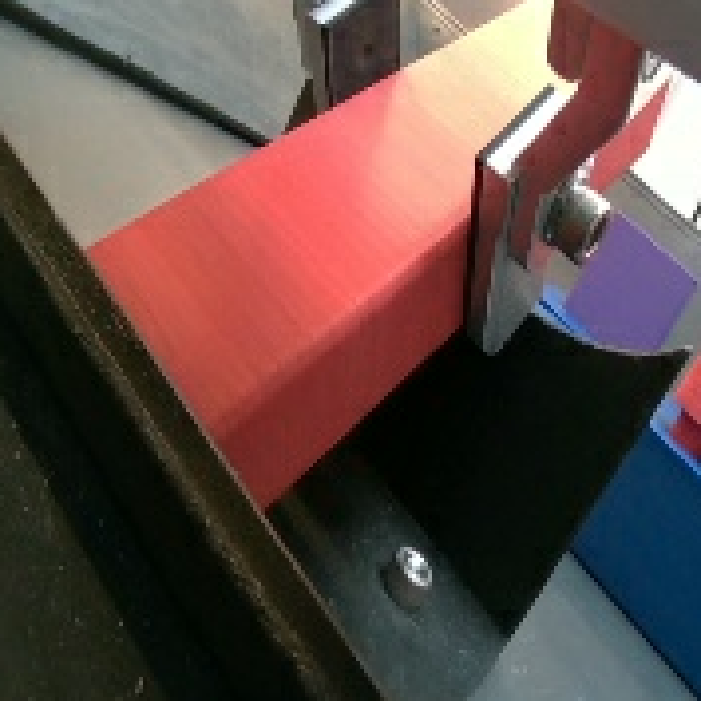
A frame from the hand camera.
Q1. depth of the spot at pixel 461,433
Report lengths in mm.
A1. 158

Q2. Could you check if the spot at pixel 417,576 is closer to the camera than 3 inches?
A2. nope

